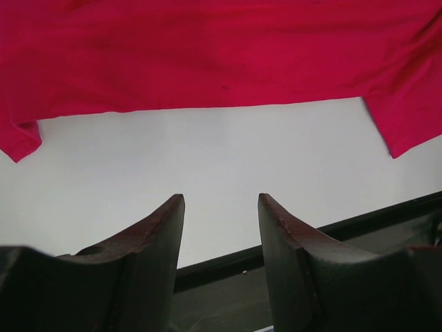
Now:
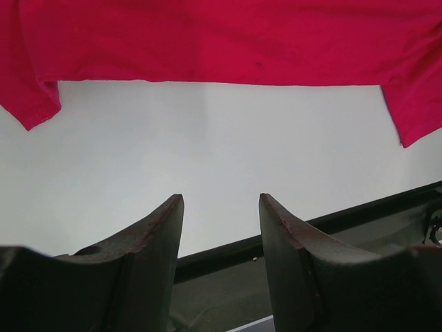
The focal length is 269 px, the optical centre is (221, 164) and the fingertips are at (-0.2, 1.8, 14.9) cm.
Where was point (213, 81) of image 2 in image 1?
[181, 107]
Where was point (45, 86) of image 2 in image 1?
[20, 127]
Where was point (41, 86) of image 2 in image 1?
[15, 127]
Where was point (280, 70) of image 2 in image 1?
[248, 91]
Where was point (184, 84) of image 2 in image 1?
[154, 111]
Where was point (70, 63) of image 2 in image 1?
[43, 104]
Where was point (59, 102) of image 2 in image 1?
[39, 137]
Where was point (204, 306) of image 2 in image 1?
[198, 318]
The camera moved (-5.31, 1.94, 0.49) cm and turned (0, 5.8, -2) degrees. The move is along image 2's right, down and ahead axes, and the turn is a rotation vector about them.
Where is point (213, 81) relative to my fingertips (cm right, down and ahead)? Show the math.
In image 1: (181, 107)
Lens distortion: small
With the camera's turn undone = (181, 107) rotated by (0, -5.8, 2) degrees = (155, 104)
Parallax in x = 155 - 213 = -58 px
Pixels from centre = 155 - 221 = -66 px
Depth = (focal length · move right - pixels from centre · move ahead) / parallax = (269 · (-5.31) - (-66) · 0.49) / (-58) = (-1428.39 - (-32.34)) / (-58) = -1396.05 / (-58) = 24.1 cm
Right of the camera = (x - centre x) · depth / focal length = (213 - 221) · 24.1 / 269 = -0.7 cm
Down from the camera = (y - centre y) · depth / focal length = (81 - 164) · 24.1 / 269 = -7.4 cm
Offset = (right, down, depth) - fingertips = (-0.7, -7.4, 24.1) - (-0.2, 1.8, 14.9) = (-0.5, -9.2, 9.2) cm
Between the fingers? no
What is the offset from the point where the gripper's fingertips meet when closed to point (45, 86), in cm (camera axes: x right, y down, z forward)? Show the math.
In image 1: (20, 127)
Lens distortion: small
With the camera's turn undone = (20, 127) rotated by (0, -5.8, 2) degrees = (-24, 116)
Parallax in x = -24 - 45 = -69 px
Pixels from centre = -24 - 221 = -245 px
Depth = (focal length · move right - pixels from centre · move ahead) / parallax = (269 · (-5.31) - (-245) · 0.49) / (-69) = (-1428.39 - (-120.05)) / (-69) = -1308.34 / (-69) = 19.0 cm
Right of the camera = (x - centre x) · depth / focal length = (45 - 221) · 19.0 / 269 = -12.4 cm
Down from the camera = (y - centre y) · depth / focal length = (86 - 164) · 19.0 / 269 = -5.5 cm
Offset = (right, down, depth) - fingertips = (-12.4, -5.5, 19.0) - (-0.2, 1.8, 14.9) = (-12.2, -7.3, 4.1) cm
Between the fingers? no
